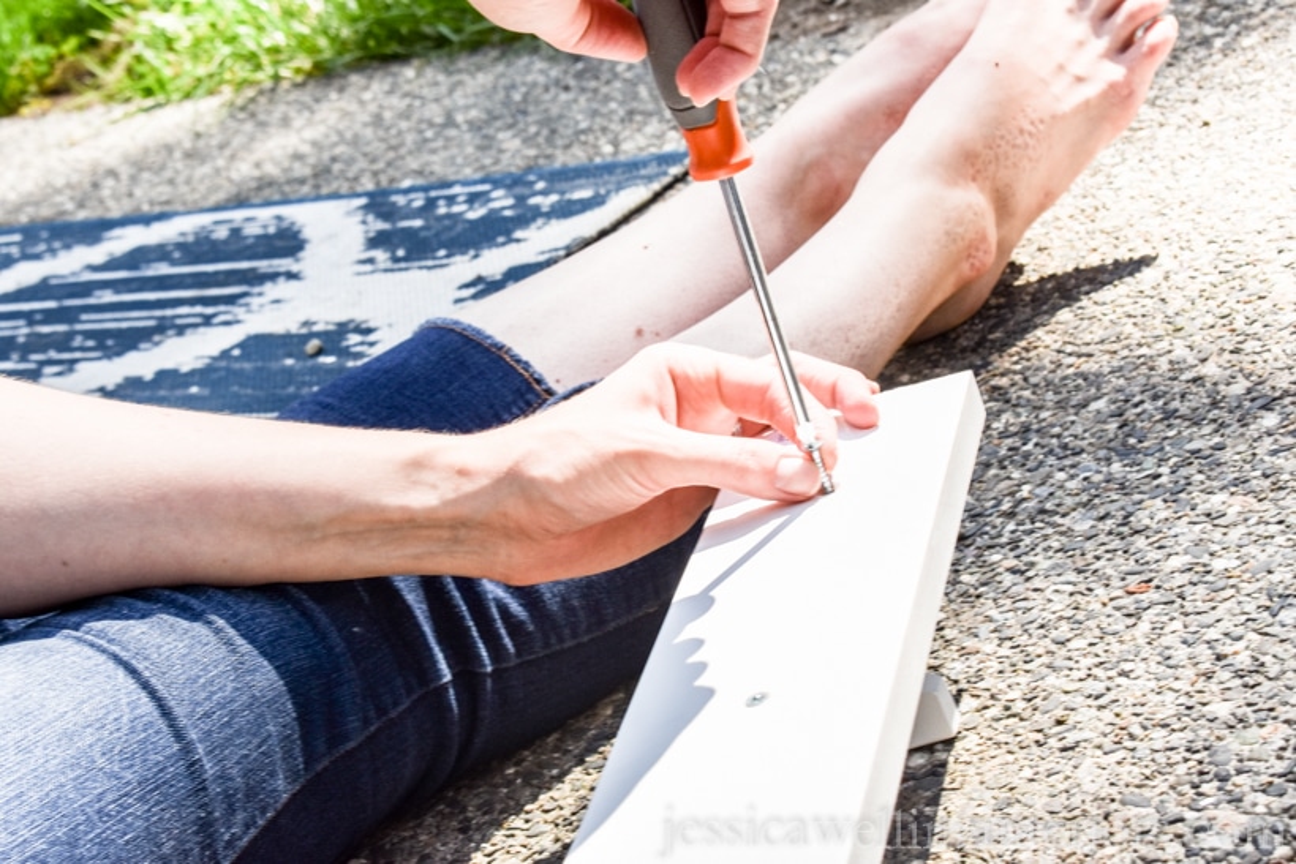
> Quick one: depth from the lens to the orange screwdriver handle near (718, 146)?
78.6 centimeters
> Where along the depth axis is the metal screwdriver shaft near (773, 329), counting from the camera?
80.5 centimeters
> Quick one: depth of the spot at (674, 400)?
84.8 centimeters
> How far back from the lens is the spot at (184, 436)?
85.4 centimeters
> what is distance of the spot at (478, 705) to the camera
87.8 centimeters
